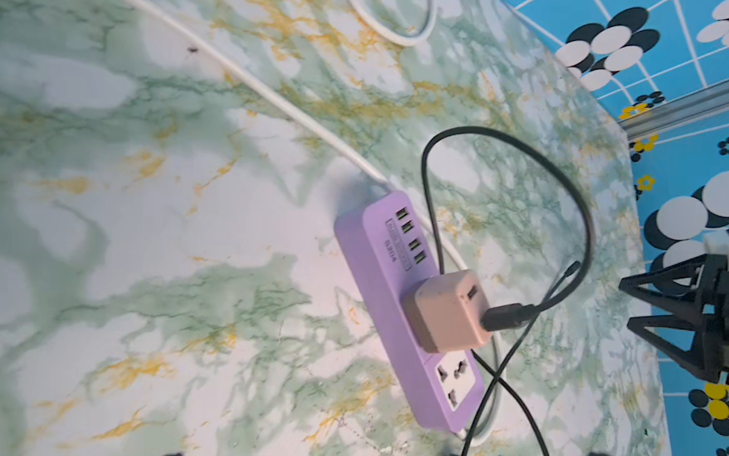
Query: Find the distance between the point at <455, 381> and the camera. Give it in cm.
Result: 29.3 centimeters
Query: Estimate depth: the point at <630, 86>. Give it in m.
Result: 0.719 meters
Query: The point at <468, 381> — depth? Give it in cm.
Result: 30.3 centimeters
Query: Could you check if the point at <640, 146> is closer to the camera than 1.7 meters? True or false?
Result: true
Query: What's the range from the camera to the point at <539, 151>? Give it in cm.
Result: 54.7 centimeters
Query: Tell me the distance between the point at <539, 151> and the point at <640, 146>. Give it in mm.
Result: 445 millimeters
